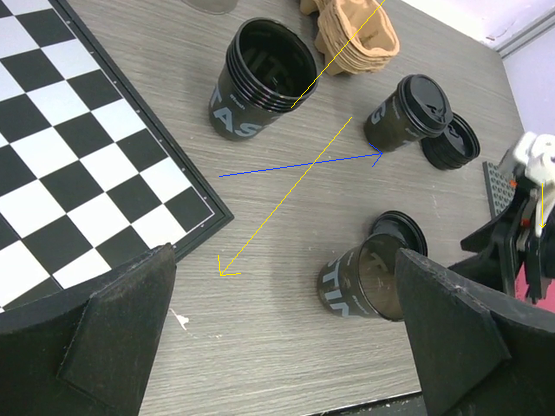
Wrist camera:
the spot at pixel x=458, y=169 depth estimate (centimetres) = 65.0
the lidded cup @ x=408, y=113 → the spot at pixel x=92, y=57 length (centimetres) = 36.1
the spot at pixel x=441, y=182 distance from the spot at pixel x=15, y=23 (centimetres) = 58.9
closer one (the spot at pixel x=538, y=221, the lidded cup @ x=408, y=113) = spot at pixel x=538, y=221
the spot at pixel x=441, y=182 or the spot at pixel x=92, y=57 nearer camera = spot at pixel x=92, y=57
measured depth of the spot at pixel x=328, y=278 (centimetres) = 39.6
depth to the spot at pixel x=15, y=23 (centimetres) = 33.9
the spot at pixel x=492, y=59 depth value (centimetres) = 87.7
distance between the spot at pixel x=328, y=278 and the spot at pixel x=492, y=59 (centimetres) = 79.7
